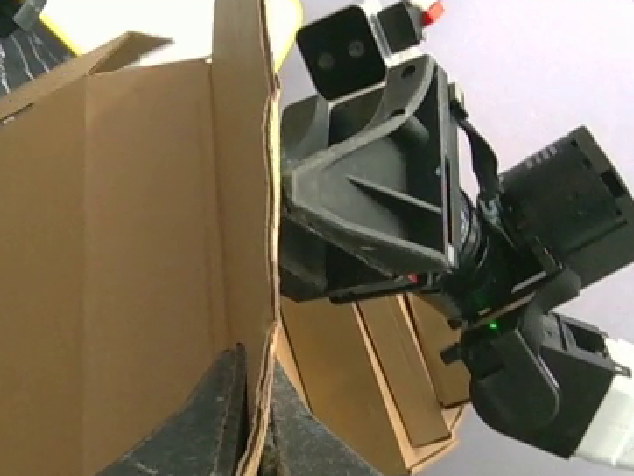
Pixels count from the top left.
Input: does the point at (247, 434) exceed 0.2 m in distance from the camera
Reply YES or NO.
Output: NO
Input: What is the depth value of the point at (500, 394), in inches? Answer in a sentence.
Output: From where the picture was taken, the point at (500, 394) is about 14.6 in away.
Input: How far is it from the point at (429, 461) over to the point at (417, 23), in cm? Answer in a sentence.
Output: Between the point at (429, 461) and the point at (417, 23), the distance is 35.4 cm.
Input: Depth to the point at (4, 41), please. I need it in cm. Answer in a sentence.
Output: The point at (4, 41) lies at roughly 47.0 cm from the camera.
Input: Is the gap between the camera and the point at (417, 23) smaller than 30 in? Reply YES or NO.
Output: YES
